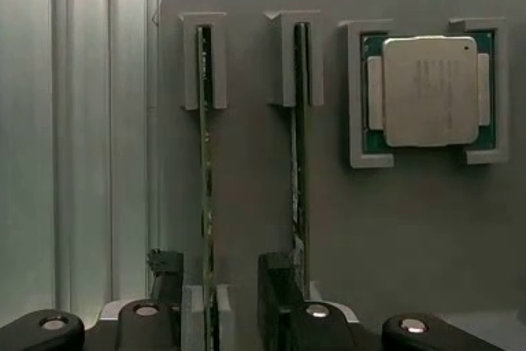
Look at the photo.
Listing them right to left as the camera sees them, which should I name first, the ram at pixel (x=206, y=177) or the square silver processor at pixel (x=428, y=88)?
the square silver processor
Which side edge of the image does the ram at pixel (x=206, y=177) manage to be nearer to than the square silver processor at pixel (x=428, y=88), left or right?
left
